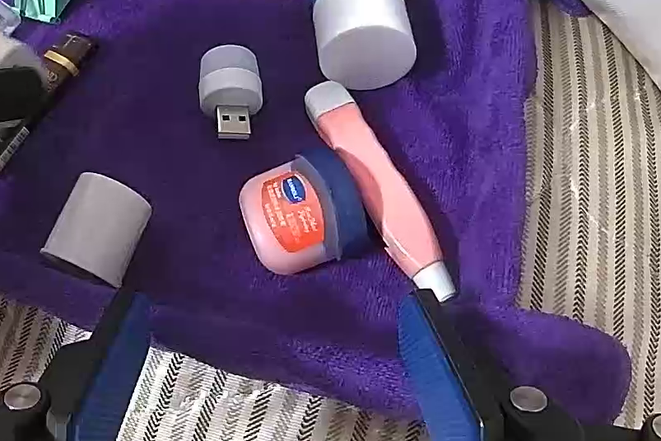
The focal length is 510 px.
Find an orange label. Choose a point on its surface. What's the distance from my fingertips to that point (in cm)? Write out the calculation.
Where the fingertips would meet: at (279, 308), depth ≈ 12.9 cm
Orange label: at (290, 204), depth ≈ 15.3 cm
Ahead = object depth - fingertip depth = 15.3 - 12.9 = 2.4 cm
Right of the fingertips ≈ 0.3 cm
Down from the fingertips ≈ -2.6 cm
Straight-line distance = √(ahead² + right² + down²) = √(2.4² + 0.3² + (-2.6)²) = 3.6 cm
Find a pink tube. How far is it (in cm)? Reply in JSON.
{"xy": [390, 200], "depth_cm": 15.5}
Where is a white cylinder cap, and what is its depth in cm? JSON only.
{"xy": [102, 219], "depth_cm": 15.8}
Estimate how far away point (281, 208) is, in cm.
15.3
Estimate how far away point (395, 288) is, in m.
0.154
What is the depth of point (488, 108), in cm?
15.6
